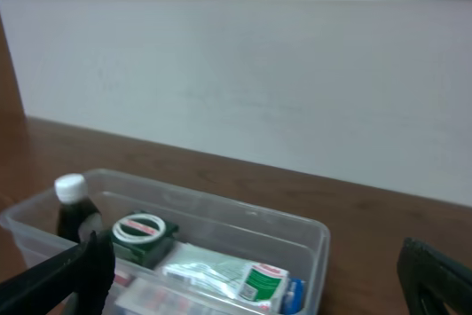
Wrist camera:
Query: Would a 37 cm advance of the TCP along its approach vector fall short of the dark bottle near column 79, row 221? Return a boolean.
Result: False
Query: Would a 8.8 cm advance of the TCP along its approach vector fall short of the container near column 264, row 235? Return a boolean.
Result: True
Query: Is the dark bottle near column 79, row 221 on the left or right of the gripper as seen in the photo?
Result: Left
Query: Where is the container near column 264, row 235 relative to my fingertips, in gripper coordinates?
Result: Right by 0.9 cm, then down by 14.5 cm, then forward by 18.4 cm
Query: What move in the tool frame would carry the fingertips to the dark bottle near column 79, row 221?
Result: Left by 20.0 cm, then down by 13.2 cm, then forward by 18.9 cm
